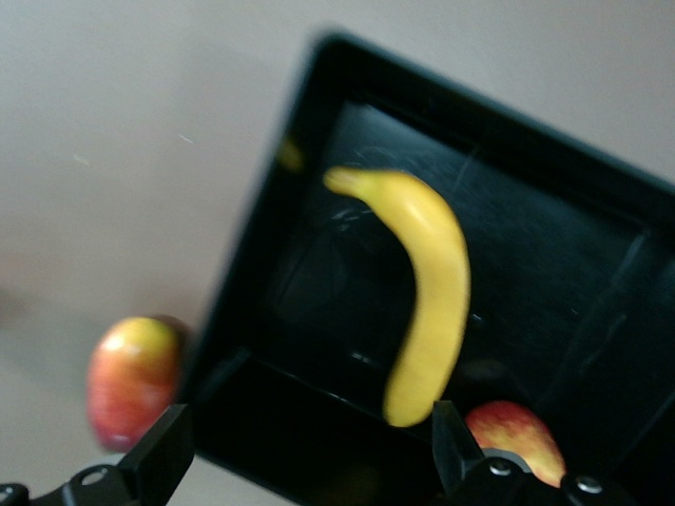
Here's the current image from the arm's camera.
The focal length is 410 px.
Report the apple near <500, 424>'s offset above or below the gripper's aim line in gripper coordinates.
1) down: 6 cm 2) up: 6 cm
1) down: 6 cm
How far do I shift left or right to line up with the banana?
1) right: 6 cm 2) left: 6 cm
1) right: 6 cm
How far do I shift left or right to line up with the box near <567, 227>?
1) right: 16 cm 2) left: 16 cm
1) right: 16 cm
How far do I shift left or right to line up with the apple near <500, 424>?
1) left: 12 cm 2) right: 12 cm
2) right: 12 cm
